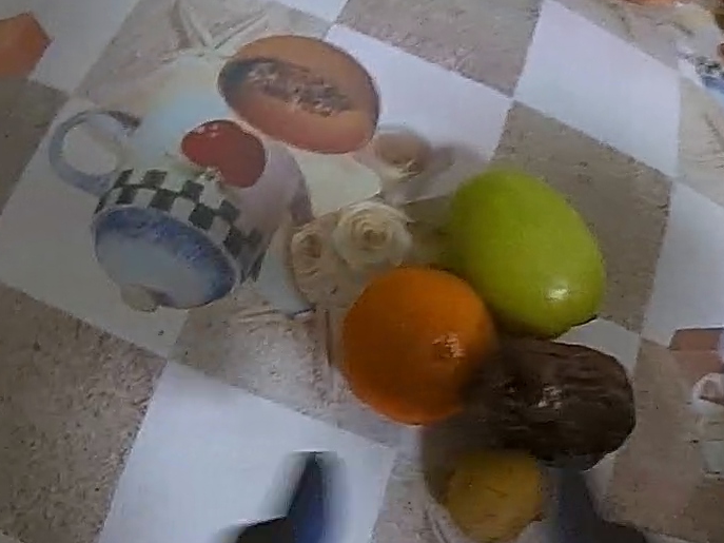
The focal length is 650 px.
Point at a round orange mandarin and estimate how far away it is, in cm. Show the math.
Location: (417, 344)
Edge pixels: (375, 413), (450, 273)
Size in pixels = sqrt((450 - 375)^2 + (413 - 273)^2) = 159 px
Actual size: about 3.8 cm
Depth = focal length * actual size / size in pixels = 650 * 3.8 / 159 = 15.5 cm
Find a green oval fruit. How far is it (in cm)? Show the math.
Location: (523, 249)
Edge pixels: (461, 184), (587, 323)
Size in pixels = sqrt((587 - 461)^2 + (323 - 184)^2) = 188 px
Actual size: about 5.0 cm
Depth = focal length * actual size / size in pixels = 650 * 5.0 / 188 = 17.3 cm
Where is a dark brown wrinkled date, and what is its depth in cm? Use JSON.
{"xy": [554, 401], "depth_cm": 14.2}
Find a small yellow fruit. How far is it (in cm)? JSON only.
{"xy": [494, 495], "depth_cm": 15.2}
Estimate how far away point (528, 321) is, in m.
0.166
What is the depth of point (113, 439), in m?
0.148
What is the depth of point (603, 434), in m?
0.155
